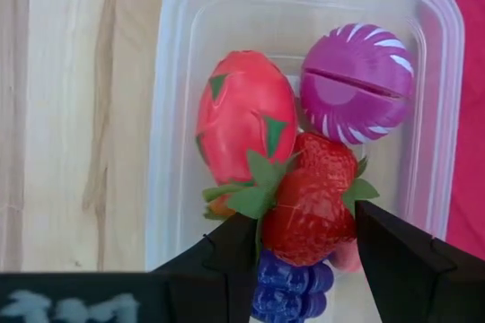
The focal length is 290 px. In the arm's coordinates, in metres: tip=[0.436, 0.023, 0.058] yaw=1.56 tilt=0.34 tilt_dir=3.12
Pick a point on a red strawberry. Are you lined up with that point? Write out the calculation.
Red strawberry: at (309, 221)
Where the gripper would land: (307, 212)
Offset right in the picture ≈ -0.001 m
Offset up in the picture ≈ 0.000 m
Picture right, in the arm's axes = (cos(yaw), sin(yaw)) = (cos(1.56), sin(1.56)) = (0.011, 1.000)
Picture up, in the arm's axes = (-sin(yaw), cos(yaw)) = (-1.000, 0.011)
Move = offset right × picture right + offset up × picture up = -0.001 × (0.011, 1.000) + 0.000 × (-1.000, 0.011) = (0.000, -0.001) m
Goal = tip + move = (0.436, 0.023) + (0.000, -0.001) = (0.436, 0.022) m
Length of the move = √(0.000² + (-0.001)²) = 0.001 m
Lined up (within 0.02 m)? 0.001 < 0.02, so yes
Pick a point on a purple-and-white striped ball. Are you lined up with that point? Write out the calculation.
Purple-and-white striped ball: at (357, 79)
Where the gripper would land: (307, 212)
Offset right in the picture ≈ 0.022 m
Offset up in the picture ≈ 0.054 m
Picture right, in the arm's axes = (cos(yaw), sin(yaw)) = (cos(1.56), sin(1.56)) = (0.011, 1.000)
Picture up, in the arm's axes = (-sin(yaw), cos(yaw)) = (-1.000, 0.011)
Move = offset right × picture right + offset up × picture up = 0.022 × (0.011, 1.000) + 0.054 × (-1.000, 0.011) = (-0.054, 0.023) m
Goal = tip + move = (0.436, 0.023) + (-0.054, 0.023) = (0.382, 0.046) m
Length of the move = √((-0.054)² + 0.023²) = 0.059 m
Lined up (within 0.02 m)? 0.059 ≥ 0.02, so no
